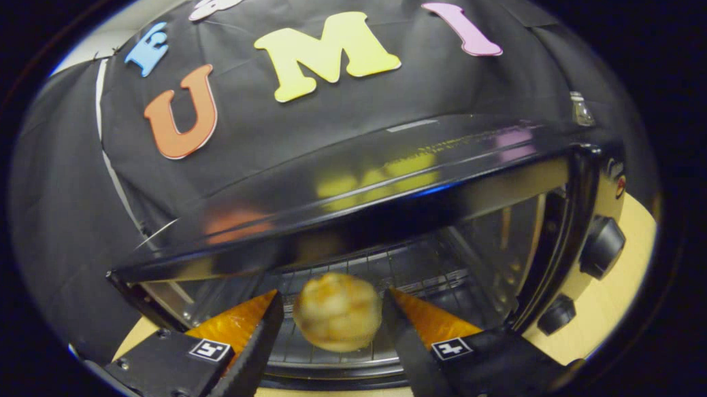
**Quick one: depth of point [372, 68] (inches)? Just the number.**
18.6

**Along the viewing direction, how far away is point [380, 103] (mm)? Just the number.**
500

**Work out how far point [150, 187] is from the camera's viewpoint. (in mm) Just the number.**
522

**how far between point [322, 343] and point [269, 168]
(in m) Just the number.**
0.513

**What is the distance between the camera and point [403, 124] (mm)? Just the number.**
512

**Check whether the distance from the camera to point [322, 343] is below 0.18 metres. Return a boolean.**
true

